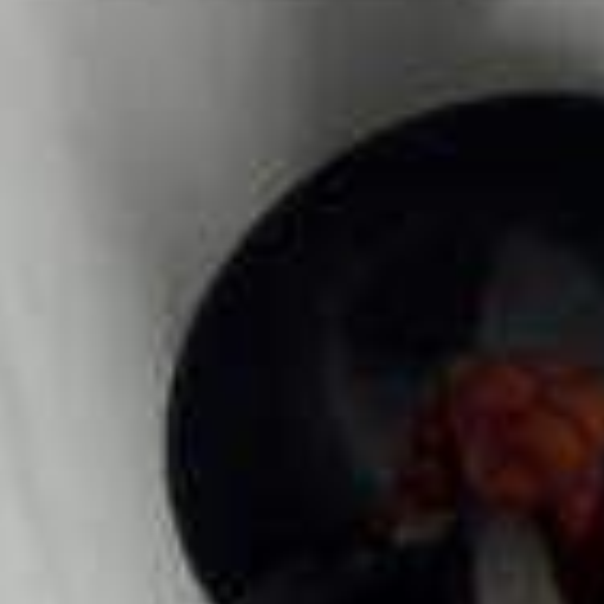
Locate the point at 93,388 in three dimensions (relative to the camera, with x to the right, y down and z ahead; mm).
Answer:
(-65, 27, 246)

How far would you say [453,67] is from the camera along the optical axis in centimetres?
22.2

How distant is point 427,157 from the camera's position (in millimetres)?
189

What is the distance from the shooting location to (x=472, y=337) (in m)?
0.23

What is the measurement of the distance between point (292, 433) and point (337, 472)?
2.2 centimetres

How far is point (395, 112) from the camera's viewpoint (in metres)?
0.23

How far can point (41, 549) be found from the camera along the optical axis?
0.26 metres

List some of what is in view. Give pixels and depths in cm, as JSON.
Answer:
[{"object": "red ball", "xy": [510, 433], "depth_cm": 12.6}, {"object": "black bowl", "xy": [279, 388], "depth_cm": 22.2}]

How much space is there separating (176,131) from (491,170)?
89 mm

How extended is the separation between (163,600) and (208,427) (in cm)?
10.0

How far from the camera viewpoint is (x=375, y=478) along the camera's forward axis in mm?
242

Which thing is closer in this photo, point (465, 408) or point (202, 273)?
point (465, 408)

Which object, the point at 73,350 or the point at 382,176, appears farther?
the point at 73,350

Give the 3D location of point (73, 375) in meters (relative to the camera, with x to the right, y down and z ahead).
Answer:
(-0.070, 0.023, 0.245)

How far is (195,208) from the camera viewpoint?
9.16 inches

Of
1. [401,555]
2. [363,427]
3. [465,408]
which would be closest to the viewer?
[401,555]

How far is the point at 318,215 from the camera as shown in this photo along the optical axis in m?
0.19

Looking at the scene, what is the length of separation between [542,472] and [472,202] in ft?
0.38
